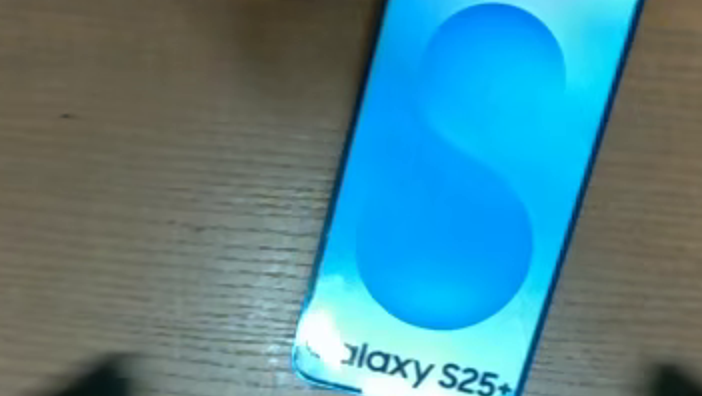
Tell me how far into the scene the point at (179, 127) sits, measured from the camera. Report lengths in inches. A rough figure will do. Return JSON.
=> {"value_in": 8}
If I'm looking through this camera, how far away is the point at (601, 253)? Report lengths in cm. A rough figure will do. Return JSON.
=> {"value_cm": 21}
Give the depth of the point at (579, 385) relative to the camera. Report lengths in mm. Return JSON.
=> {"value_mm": 218}
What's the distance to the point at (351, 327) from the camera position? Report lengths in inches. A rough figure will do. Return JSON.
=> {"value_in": 8}
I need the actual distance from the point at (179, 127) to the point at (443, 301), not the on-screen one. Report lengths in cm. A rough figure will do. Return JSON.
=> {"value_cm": 10}
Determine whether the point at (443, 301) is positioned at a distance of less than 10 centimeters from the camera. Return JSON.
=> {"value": false}
